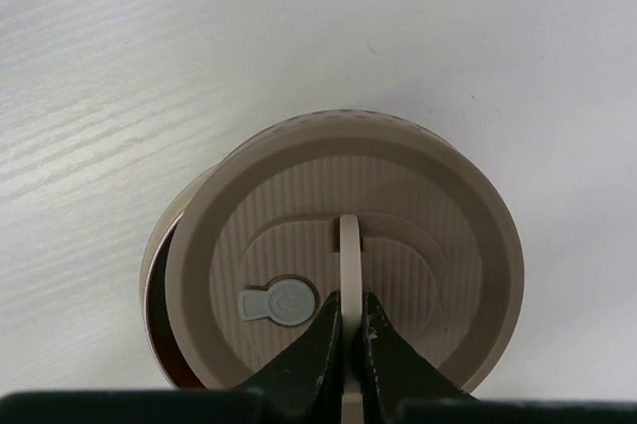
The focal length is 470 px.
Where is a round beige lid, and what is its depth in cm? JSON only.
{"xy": [256, 240], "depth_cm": 14.3}
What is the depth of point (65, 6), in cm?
18.0
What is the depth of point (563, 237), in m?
0.25
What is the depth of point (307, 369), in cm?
8.7
